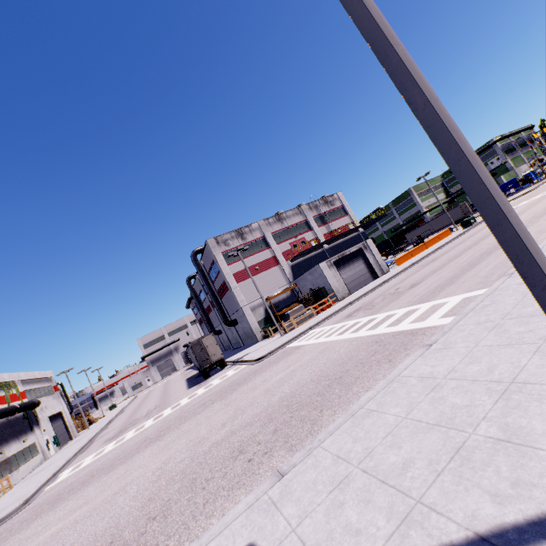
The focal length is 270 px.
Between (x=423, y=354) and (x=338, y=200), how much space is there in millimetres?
42194

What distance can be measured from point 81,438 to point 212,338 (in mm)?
22148

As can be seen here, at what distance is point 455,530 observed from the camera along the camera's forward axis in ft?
9.27

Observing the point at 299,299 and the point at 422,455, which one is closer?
the point at 422,455

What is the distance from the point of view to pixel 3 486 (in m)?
22.1

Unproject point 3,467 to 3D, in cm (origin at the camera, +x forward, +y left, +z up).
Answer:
(2531, 2496, -1807)

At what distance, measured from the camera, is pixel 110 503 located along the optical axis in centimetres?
918

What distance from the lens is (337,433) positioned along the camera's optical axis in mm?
5648

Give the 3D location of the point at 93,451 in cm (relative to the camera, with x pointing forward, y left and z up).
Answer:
(2131, 1402, -1395)

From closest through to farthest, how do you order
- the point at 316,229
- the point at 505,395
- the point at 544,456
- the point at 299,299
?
1. the point at 544,456
2. the point at 505,395
3. the point at 299,299
4. the point at 316,229

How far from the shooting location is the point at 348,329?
1593 centimetres

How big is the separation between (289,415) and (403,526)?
18.7 ft

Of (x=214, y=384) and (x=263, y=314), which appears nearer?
(x=214, y=384)

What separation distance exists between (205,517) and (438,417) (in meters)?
5.13

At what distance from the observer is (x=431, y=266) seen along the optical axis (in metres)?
22.7

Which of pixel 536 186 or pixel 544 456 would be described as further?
pixel 536 186

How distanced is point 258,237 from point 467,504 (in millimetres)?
36928

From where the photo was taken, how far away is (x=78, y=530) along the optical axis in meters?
8.47

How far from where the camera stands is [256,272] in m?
37.2

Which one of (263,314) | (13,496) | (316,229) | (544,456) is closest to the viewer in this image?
(544,456)

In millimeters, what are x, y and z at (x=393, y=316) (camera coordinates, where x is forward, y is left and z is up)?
(13578, -6004, -2143)

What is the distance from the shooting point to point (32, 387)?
119ft

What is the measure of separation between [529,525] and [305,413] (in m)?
5.96
